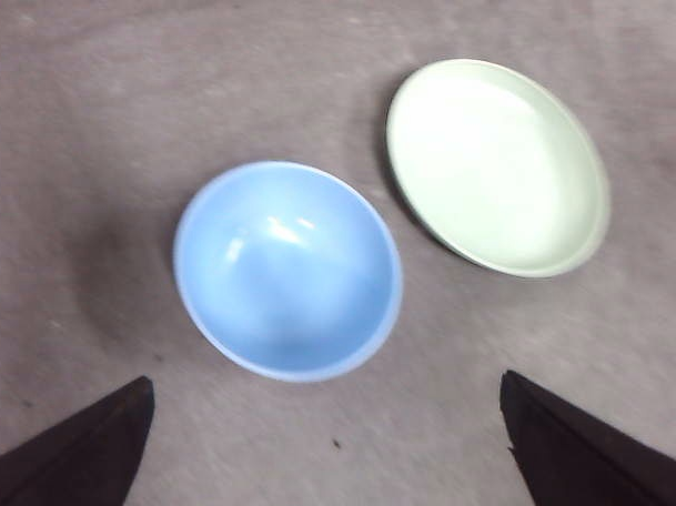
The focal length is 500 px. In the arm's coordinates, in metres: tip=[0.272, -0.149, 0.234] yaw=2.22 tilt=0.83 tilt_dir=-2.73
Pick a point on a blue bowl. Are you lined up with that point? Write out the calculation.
Blue bowl: pixel (288, 261)
Spot straight below the gripper: (245, 460)
Error right in the picture ≈ 0.020 m
Error up in the picture ≈ 0.128 m
Picture right, in the arm's axes = (cos(yaw), sin(yaw)) = (cos(2.22), sin(2.22)) = (-0.605, 0.797)
Picture up, in the arm's axes = (-sin(yaw), cos(yaw)) = (-0.797, -0.605)
Move = error right × picture right + error up × picture up = 0.020 × (-0.605, 0.797) + 0.128 × (-0.797, -0.605) = (-0.114, -0.061) m
New position = tip + move = (0.272, -0.149) + (-0.114, -0.061) = (0.158, -0.210) m
Distance to move = √((-0.114)² + (-0.061)²) = 0.129 m
Lined up (within 0.02 m)? 0.129 ≥ 0.02, so no
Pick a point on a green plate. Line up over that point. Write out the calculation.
Green plate: pixel (500, 171)
Spot straight below the gripper: (245, 460)
Error right in the picture ≈ 0.204 m
Error up in the picture ≈ 0.237 m
Picture right, in the arm's axes = (cos(yaw), sin(yaw)) = (cos(2.22), sin(2.22)) = (-0.605, 0.797)
Picture up, in the arm's axes = (-sin(yaw), cos(yaw)) = (-0.797, -0.605)
Move = error right × picture right + error up × picture up = 0.204 × (-0.605, 0.797) + 0.237 × (-0.797, -0.605) = (-0.312, 0.019) m
New position = tip + move = (0.272, -0.149) + (-0.312, 0.019) = (-0.040, -0.130) m
Distance to move = √((-0.312)² + 0.019²) = 0.313 m
Already lined up (within 0.02 m)? 0.313 ≥ 0.02, so no
